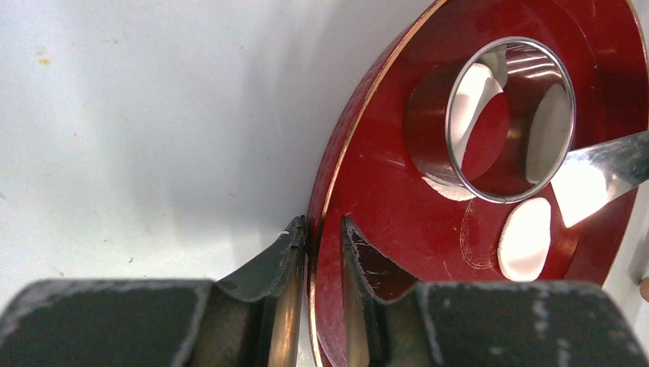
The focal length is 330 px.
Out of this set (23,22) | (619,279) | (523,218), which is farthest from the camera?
(619,279)

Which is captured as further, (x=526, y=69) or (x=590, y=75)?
(x=590, y=75)

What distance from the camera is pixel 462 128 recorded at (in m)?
0.157

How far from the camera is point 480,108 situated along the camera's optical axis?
0.167 metres

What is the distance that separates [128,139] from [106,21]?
0.122 ft

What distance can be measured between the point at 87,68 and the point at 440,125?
0.132 meters

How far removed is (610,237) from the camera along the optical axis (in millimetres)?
279

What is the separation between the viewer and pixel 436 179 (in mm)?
173

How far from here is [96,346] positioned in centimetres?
3.0

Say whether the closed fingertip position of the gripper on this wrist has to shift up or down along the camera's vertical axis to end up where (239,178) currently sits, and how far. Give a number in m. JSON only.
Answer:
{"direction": "up", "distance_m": 0.021}

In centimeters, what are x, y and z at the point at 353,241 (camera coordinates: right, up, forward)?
(0.9, -1.9, 11.0)

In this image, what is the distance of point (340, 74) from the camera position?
14.5 cm

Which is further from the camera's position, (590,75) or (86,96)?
(590,75)

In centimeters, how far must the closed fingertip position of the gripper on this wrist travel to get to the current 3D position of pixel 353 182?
2.6

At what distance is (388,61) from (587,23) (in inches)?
6.97

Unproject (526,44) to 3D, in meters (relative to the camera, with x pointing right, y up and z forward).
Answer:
(0.086, 0.060, 0.141)

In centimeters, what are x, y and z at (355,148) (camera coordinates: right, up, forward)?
(1.3, 1.6, 15.4)

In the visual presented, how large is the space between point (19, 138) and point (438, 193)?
18.1 centimetres

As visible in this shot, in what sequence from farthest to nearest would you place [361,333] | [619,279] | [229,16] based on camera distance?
[619,279], [229,16], [361,333]

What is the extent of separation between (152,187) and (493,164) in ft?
0.565

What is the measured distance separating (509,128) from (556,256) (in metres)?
0.162

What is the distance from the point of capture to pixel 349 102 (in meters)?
0.146

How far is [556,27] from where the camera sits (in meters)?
0.204

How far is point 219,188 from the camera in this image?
0.131 m

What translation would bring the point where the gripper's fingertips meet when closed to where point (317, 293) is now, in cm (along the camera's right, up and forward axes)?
(-0.3, -3.3, 0.8)

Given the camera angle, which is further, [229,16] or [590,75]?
[590,75]

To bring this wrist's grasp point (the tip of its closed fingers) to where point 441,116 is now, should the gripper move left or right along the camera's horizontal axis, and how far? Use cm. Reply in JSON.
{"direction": "right", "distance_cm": 5.1}
